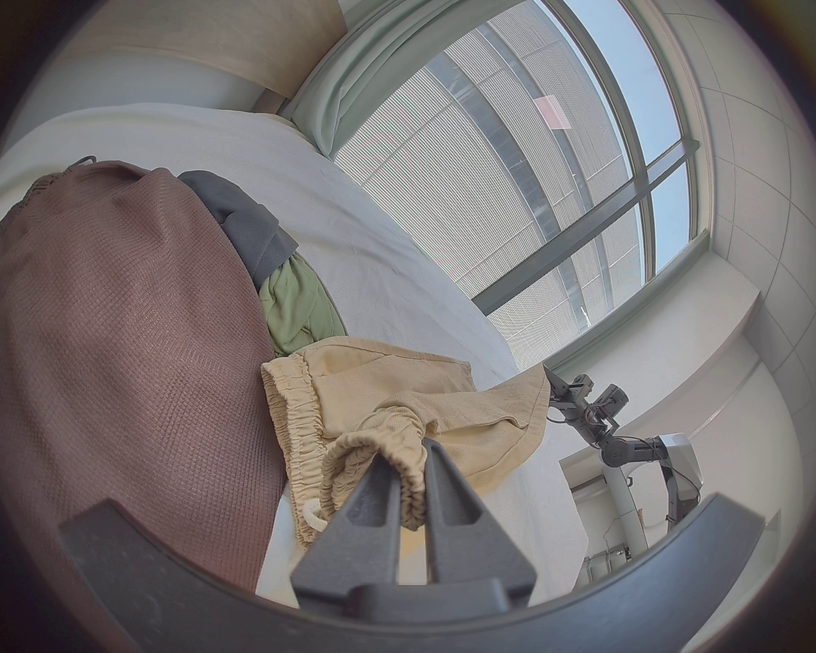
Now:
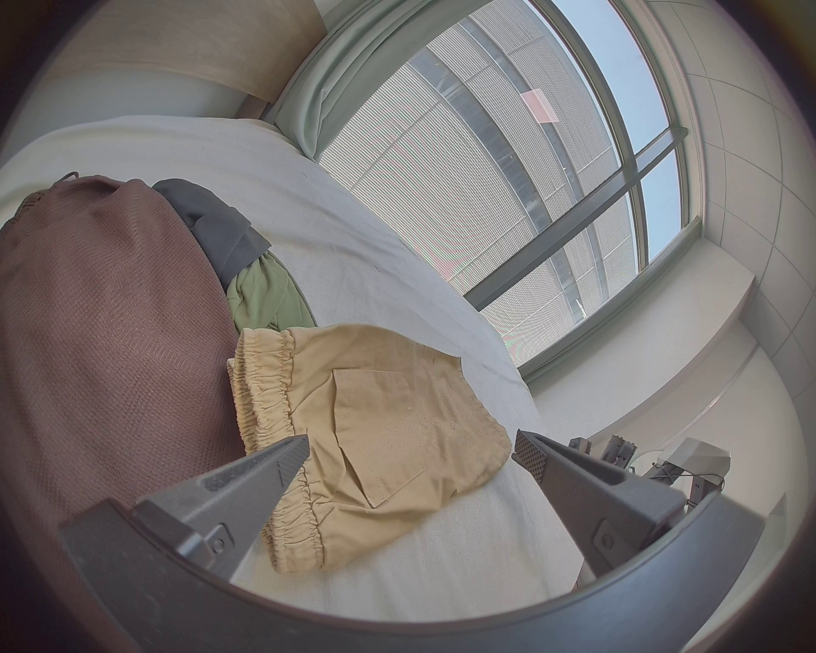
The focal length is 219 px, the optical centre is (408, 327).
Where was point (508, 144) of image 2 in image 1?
[522, 151]
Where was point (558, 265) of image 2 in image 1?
[564, 272]
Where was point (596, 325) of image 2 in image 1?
[600, 333]
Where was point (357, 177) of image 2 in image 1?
[367, 174]
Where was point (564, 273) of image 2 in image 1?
[569, 280]
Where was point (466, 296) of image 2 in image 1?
[473, 300]
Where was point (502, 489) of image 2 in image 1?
[510, 495]
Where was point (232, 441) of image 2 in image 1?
[269, 448]
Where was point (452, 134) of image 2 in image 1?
[467, 138]
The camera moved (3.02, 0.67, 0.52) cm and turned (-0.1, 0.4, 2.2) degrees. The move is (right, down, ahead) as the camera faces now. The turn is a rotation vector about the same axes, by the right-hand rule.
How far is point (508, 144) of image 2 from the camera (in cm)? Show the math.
In image 1: (522, 151)
Lens distortion: too large to triangulate
Estimated depth ~ 90.0 cm
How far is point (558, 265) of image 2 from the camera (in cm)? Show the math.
In image 1: (564, 272)
Lens distortion: too large to triangulate
Estimated depth ~ 137.1 cm
